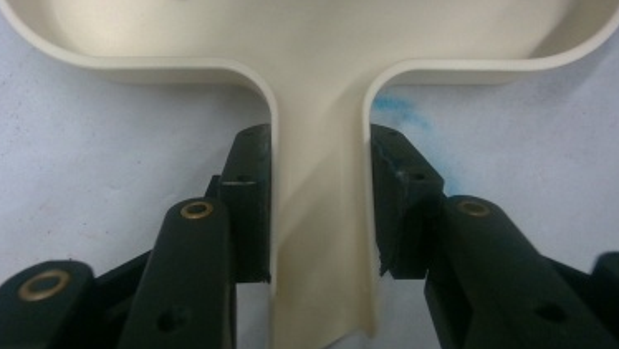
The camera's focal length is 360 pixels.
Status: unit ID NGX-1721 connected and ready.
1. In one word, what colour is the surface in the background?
White
2. Between pixel (421, 38) and pixel (262, 275), what's closest to the camera? Reply in plain English.
Pixel (262, 275) is closest.
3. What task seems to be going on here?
A gripper is grasping a cream plastic object by its narrow, handle-like part.
4. distance from camera to the dustpan seen at (320, 30)? Roughly is fine. Reply in plain English.
It's roughly 105 millimetres from the lens.
5. Find the distance between pixel (449, 96) and the camera. Roughly is fine. Reply in plain English.
That's 116 millimetres.
6. Could you estimate how far pixel (311, 344) is from the camera? Roughly is fine. Reply in plain English.
Estimated at 94 millimetres.
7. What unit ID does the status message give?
NGX-1721
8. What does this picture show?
A black two-fingered gripper is closed around the narrow part of a smooth cream plastic object with raised edges, above a pale surface with a faint blue mark.
